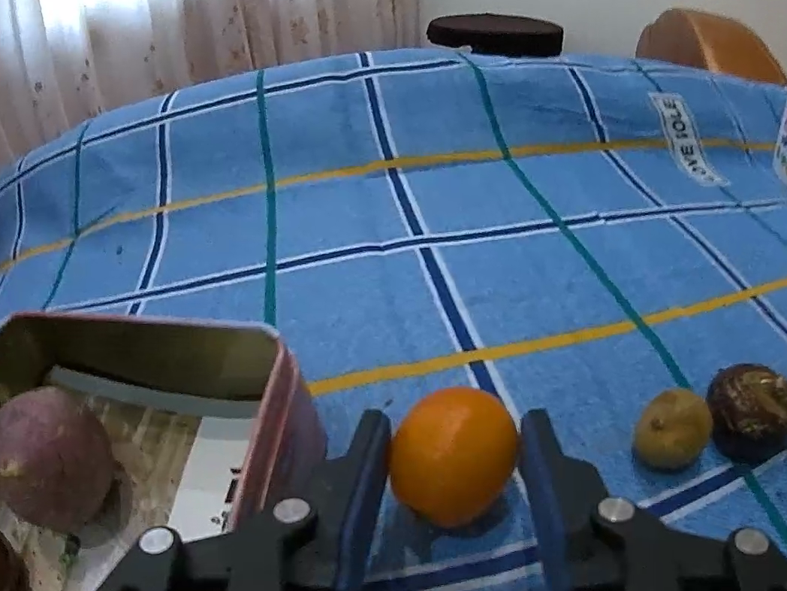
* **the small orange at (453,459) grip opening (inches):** 1.3
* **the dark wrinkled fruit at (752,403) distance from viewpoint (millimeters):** 138
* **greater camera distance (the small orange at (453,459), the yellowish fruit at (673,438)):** yellowish fruit
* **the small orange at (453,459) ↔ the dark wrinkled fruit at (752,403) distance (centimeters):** 11.1
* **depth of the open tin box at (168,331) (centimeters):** 12.8
